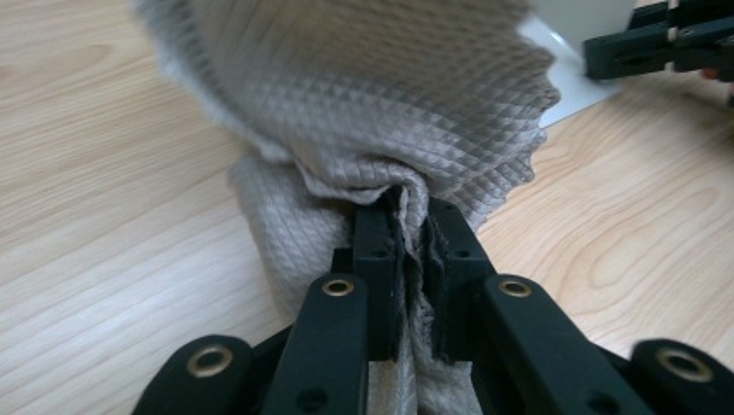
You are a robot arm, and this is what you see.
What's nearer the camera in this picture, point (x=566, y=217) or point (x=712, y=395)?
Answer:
Point (x=712, y=395)
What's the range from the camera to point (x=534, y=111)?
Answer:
Roughly 9.1 centimetres
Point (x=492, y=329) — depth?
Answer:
Roughly 6.6 centimetres
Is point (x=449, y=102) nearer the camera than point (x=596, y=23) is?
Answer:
Yes
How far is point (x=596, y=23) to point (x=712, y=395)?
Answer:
Roughly 23.2 centimetres
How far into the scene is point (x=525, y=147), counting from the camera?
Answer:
Roughly 9.7 centimetres
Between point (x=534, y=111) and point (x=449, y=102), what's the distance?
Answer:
Roughly 2.0 centimetres
